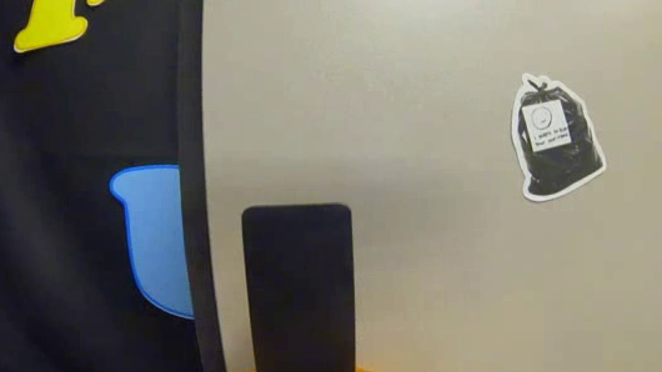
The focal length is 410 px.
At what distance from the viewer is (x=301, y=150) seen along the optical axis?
0.15 m

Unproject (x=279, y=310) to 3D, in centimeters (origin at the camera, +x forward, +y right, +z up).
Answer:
(10.1, -1.4, -3.8)

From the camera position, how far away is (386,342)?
15.1 cm

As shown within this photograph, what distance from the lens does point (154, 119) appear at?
572mm

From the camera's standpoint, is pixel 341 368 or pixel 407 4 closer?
pixel 341 368

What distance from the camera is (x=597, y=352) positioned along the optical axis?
0.505 ft

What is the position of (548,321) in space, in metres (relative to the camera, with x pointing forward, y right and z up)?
(0.153, 0.100, -0.069)

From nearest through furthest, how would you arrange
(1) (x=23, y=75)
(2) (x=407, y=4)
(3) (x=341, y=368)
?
(3) (x=341, y=368) → (2) (x=407, y=4) → (1) (x=23, y=75)

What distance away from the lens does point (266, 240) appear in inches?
4.02

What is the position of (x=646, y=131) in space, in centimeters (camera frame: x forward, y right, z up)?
(14.9, 15.6, 3.0)

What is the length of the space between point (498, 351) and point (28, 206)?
0.69 m

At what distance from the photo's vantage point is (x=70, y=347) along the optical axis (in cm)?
54.6

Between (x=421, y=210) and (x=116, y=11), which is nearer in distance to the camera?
(x=421, y=210)

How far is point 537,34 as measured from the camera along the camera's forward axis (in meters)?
0.15

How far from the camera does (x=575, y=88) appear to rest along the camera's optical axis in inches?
5.87

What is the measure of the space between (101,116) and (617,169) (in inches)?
25.78

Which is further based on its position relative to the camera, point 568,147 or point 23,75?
point 23,75

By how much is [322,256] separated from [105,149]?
0.59 m

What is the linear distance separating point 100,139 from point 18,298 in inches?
14.23

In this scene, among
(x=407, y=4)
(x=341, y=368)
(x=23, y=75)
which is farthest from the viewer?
(x=23, y=75)

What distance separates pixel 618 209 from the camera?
152 mm

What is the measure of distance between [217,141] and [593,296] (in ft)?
0.61

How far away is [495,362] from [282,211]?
13.0cm
